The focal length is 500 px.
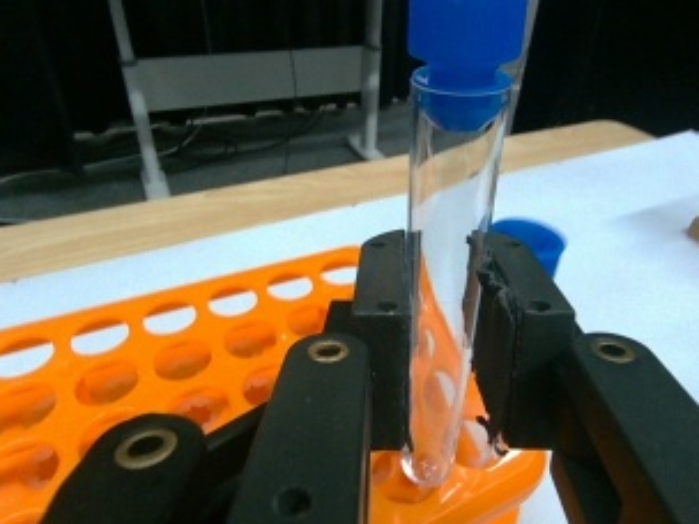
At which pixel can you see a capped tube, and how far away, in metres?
(456, 212), 0.069 metres

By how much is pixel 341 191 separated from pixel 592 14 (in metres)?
1.106

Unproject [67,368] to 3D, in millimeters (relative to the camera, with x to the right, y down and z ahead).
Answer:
(-88, 34, 164)

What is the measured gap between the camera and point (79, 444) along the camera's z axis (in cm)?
14.3

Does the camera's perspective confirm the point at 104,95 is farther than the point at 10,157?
Yes

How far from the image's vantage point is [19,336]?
0.571 feet

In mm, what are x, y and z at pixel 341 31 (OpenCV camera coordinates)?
(-28, -923, 1983)

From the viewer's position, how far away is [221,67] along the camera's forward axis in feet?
5.022

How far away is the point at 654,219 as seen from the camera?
13.58 inches

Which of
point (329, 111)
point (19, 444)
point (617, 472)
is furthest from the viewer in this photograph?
point (329, 111)

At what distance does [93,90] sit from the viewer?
1.804m

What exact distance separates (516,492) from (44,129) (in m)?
1.594

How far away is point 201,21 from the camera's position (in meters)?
1.671

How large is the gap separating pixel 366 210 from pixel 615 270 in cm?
16.4

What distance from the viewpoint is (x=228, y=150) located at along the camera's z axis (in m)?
1.865

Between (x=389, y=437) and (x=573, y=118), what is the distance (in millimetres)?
1425

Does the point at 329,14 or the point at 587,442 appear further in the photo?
the point at 329,14

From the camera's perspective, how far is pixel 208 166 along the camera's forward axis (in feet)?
5.760
